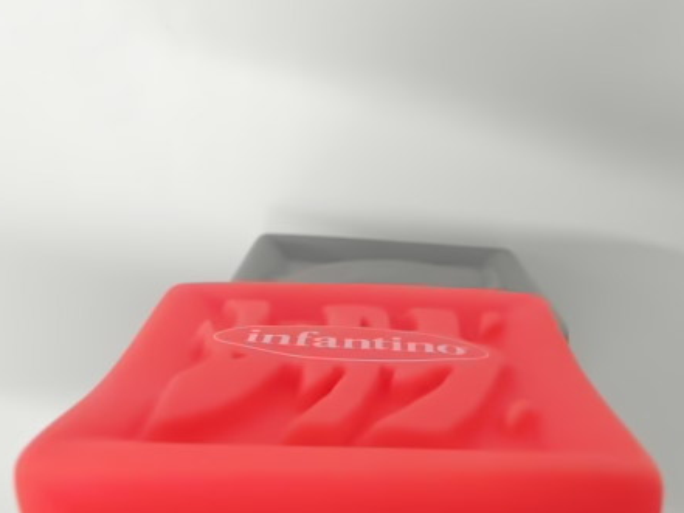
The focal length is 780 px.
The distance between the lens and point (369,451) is 70mm.
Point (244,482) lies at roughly 68mm from the camera.
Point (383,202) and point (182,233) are 43mm apart.
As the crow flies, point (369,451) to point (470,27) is 108mm.
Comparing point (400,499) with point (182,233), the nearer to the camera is point (400,499).
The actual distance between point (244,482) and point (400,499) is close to 14mm.
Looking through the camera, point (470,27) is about 156mm away.
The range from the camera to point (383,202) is 164mm.
